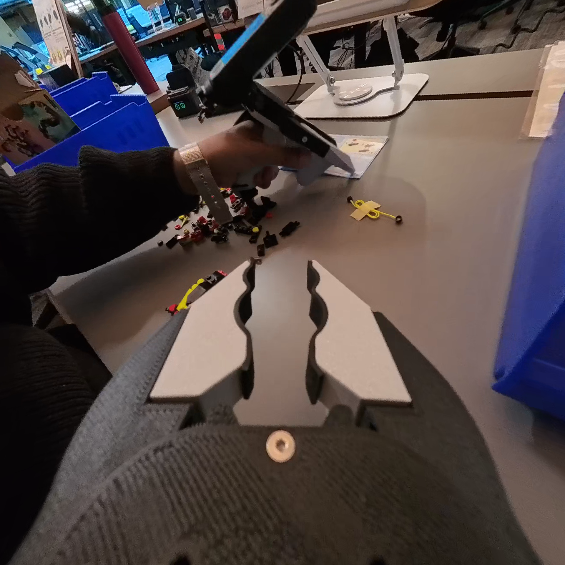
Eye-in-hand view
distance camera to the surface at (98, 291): 31.9 centimetres
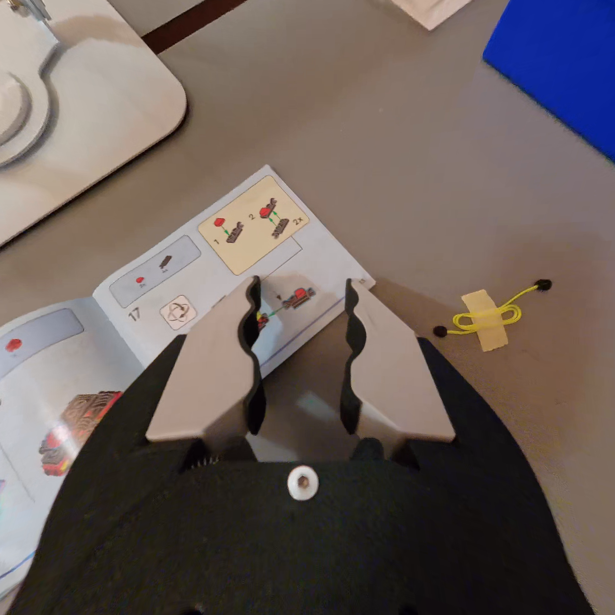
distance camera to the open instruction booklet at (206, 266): 15.4 centimetres
